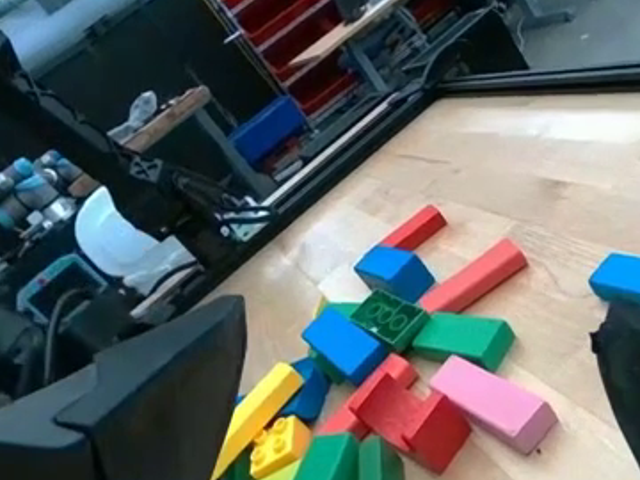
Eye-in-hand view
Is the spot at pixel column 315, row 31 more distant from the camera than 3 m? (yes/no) Yes
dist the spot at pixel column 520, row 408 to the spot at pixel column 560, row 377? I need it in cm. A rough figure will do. 4 cm
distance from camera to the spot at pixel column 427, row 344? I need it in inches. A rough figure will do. 14 in
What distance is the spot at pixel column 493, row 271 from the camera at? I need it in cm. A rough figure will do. 37 cm
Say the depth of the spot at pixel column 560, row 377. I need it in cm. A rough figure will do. 29 cm
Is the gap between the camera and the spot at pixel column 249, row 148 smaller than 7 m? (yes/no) Yes
